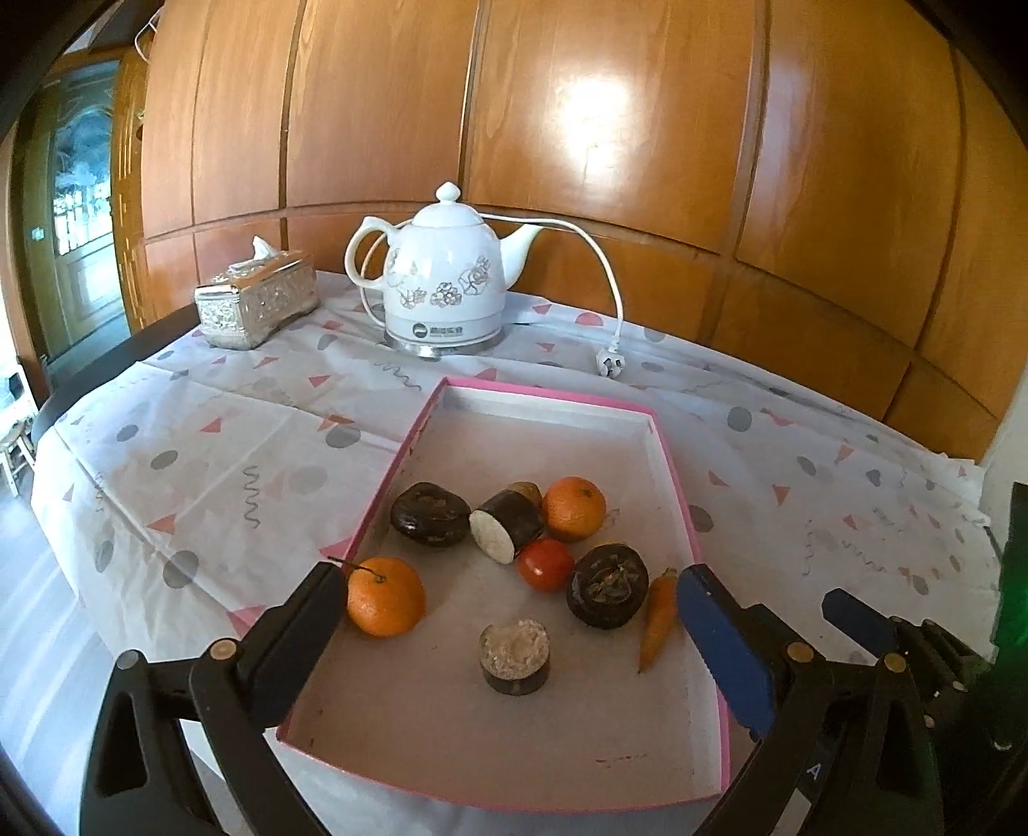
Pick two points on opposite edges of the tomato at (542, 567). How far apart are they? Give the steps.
True size ≈ 2.8 cm
Endpoints: (533, 587), (557, 541)
Apparent size = √((557 - 533)² + (587 - 541)²) = 52 px
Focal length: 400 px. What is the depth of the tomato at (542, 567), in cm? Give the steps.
Distance = focal length × true size / apparent size = 400 × 2.8 / 52 = 21.5 cm
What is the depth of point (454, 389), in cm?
34.0
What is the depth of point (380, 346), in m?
0.446
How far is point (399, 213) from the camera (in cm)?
53.4
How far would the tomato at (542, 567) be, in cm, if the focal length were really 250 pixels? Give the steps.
Distance = focal length × true size / apparent size = 250 × 2.8 / 52 = 13.5 cm
